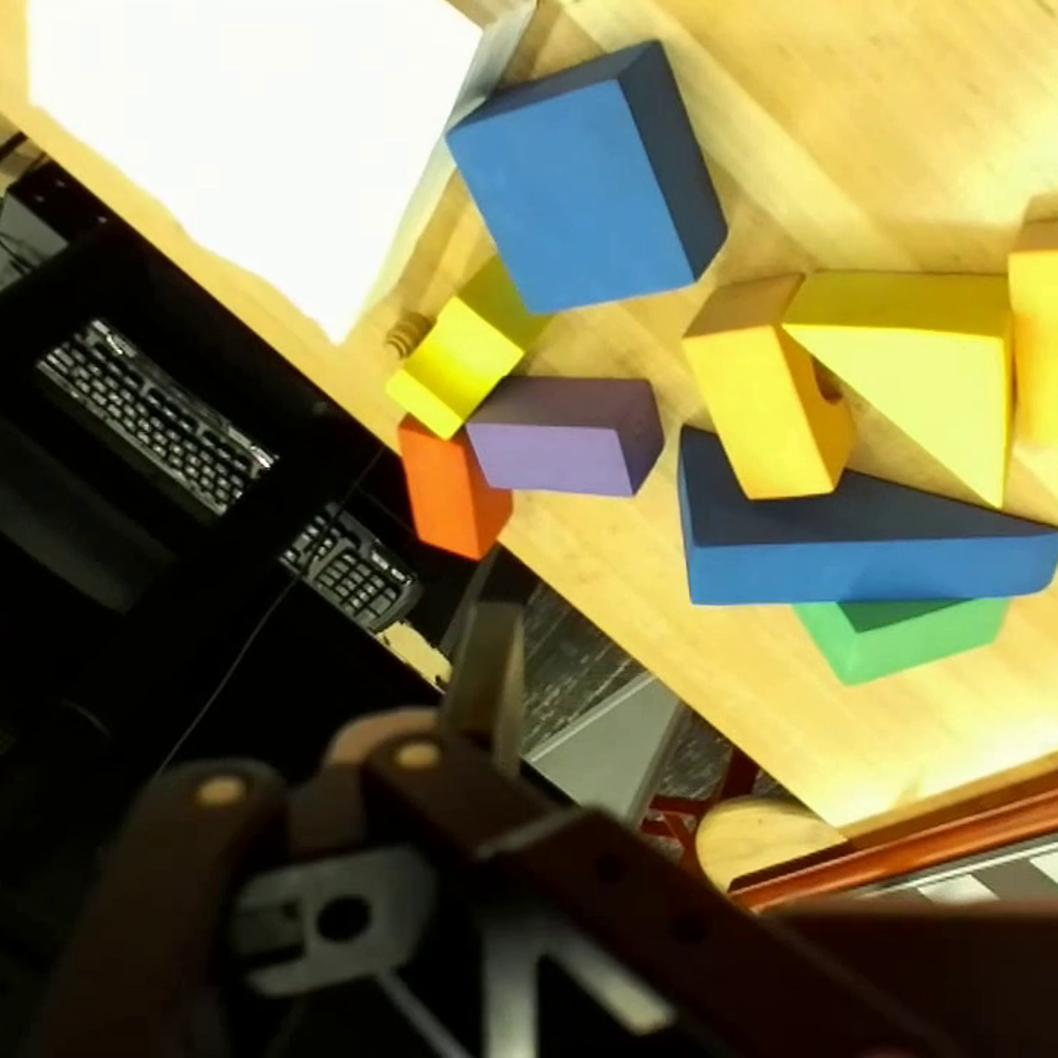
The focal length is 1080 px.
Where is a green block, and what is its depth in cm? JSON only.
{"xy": [910, 639], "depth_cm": 45.3}
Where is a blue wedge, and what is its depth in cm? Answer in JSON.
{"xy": [876, 572], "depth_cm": 43.5}
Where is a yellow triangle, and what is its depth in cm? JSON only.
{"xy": [927, 338], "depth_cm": 35.2}
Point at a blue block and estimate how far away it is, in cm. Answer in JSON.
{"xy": [589, 193], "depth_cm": 36.9}
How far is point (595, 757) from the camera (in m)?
2.011
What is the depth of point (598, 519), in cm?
54.1
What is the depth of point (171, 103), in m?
0.423
